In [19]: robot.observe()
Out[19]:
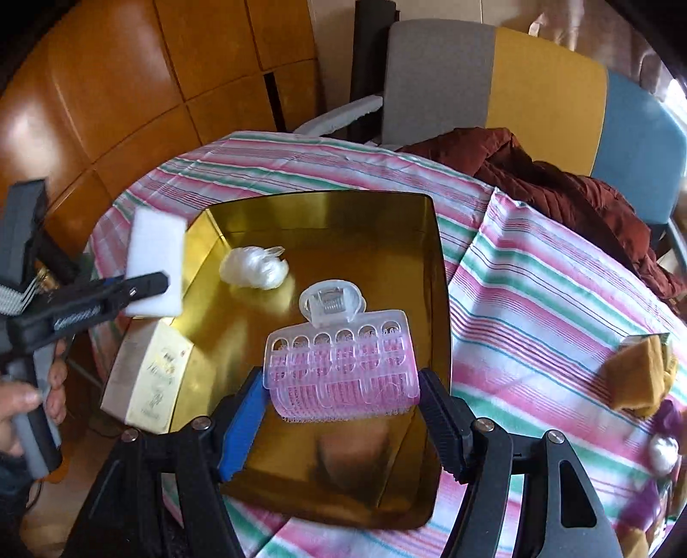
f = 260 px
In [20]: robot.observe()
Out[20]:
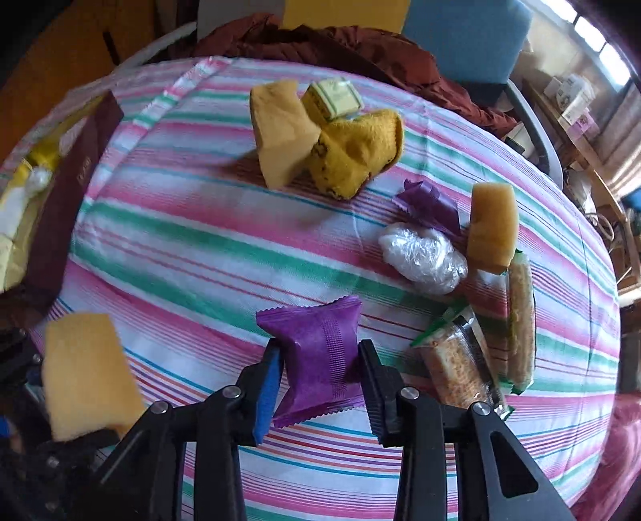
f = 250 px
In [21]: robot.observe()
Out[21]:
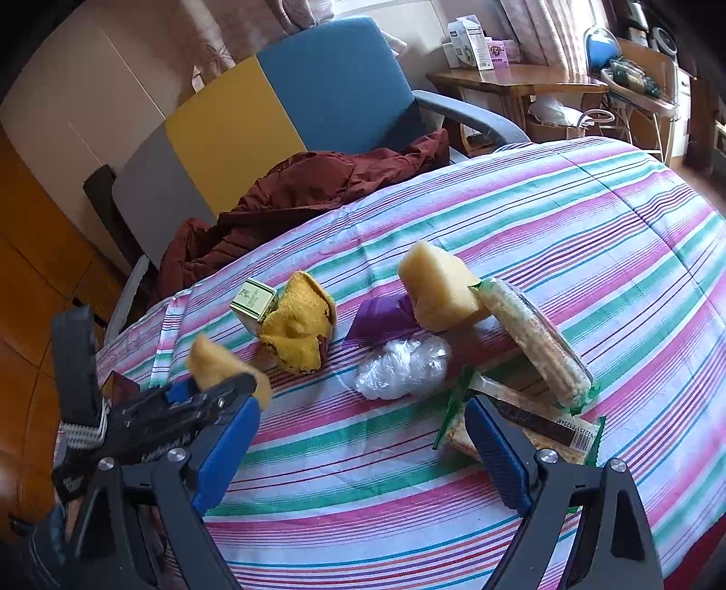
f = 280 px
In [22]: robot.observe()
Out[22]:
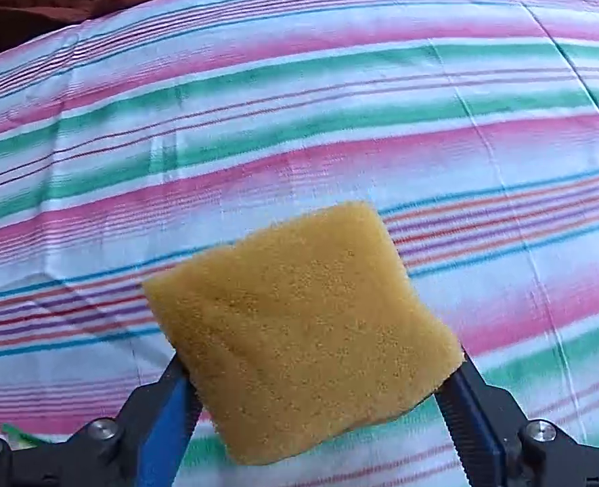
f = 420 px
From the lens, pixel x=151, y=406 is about 3.4 inches away.
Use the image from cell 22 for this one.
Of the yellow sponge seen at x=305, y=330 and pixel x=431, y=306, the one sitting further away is pixel x=431, y=306.
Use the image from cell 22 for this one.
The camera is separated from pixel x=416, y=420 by 5.8 inches.
